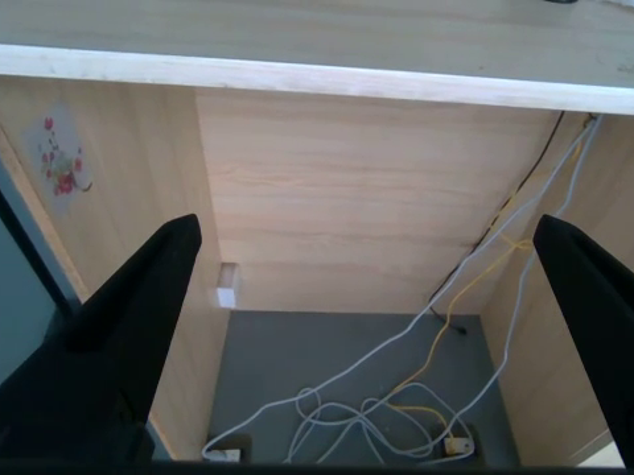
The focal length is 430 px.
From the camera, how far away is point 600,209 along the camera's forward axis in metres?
0.784

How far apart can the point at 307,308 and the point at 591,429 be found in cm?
71.0

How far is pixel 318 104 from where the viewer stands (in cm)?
81.2

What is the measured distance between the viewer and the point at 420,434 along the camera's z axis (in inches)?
41.20

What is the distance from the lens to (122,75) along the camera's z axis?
0.262 metres

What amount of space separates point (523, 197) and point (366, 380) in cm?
58.3

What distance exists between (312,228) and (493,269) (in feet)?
1.570

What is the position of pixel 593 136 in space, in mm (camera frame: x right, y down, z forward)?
(510, -185, 799)

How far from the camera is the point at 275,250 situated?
1.072 m

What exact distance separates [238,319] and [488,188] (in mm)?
723

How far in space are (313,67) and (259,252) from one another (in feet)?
2.758

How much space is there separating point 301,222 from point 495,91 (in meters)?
0.761

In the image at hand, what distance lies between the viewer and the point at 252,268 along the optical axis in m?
1.115

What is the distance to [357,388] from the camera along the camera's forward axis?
1112 mm

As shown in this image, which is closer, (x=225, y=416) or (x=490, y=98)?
(x=490, y=98)

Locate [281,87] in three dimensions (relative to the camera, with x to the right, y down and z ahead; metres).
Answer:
(-0.020, -0.086, 0.262)

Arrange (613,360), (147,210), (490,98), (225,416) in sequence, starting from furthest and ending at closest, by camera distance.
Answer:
(225,416) → (147,210) → (490,98) → (613,360)

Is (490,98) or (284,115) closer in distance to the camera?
(490,98)

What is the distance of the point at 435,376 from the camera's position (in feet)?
3.720

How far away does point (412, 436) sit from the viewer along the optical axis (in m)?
1.044

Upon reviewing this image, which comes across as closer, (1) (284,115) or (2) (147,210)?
(2) (147,210)

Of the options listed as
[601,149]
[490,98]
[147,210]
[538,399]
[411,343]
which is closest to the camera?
[490,98]

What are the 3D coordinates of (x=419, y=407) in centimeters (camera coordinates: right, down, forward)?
(25.5, 42.2, 108.3)
